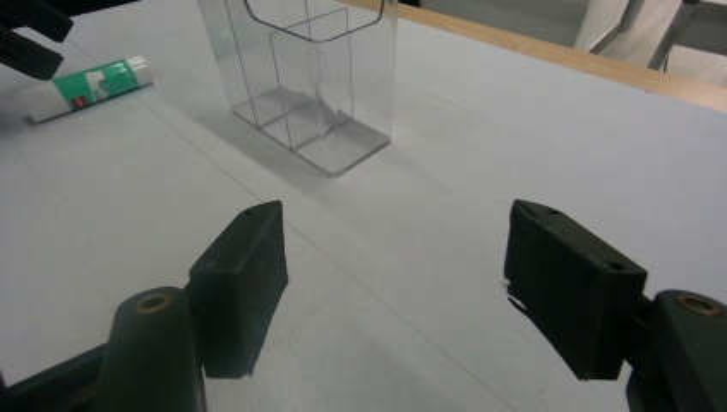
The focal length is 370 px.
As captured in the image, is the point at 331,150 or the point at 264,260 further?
the point at 331,150

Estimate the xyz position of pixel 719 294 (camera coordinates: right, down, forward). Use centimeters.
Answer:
(16.9, 4.2, 17.6)

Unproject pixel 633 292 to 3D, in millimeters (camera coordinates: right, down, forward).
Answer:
(50, 16, 68)

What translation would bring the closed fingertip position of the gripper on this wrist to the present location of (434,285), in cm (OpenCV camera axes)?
(2.6, 3.3, 7.0)

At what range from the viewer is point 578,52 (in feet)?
1.36

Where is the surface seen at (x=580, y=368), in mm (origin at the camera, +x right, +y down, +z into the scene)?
(44, 33, 75)

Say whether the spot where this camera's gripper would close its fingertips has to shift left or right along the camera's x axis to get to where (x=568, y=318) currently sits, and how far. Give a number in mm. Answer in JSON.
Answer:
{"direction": "right", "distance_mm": 34}

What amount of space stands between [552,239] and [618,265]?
0.01 meters

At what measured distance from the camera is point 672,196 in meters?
0.22

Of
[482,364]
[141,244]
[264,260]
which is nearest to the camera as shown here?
[264,260]

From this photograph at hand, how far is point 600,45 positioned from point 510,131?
2008mm

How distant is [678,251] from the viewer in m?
0.19

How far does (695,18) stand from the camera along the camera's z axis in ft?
3.99

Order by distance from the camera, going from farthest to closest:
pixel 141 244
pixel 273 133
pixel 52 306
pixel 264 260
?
1. pixel 273 133
2. pixel 141 244
3. pixel 52 306
4. pixel 264 260

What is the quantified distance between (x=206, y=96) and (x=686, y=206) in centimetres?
35.4

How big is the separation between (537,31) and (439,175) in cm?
160.9

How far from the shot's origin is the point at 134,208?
0.23 m

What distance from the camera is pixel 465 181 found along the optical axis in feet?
0.77

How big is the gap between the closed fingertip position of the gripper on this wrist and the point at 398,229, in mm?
97

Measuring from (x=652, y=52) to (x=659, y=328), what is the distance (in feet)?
7.88

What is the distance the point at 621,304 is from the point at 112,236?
236mm

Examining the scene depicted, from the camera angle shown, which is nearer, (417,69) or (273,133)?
(273,133)

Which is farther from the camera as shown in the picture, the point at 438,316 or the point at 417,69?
the point at 417,69

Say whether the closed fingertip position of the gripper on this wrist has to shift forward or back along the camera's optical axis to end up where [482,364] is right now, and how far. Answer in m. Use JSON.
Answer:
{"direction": "forward", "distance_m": 0.043}

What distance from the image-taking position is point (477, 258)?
19.3 centimetres

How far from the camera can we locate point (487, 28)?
0.47m

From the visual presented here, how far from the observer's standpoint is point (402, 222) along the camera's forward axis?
21.2 centimetres
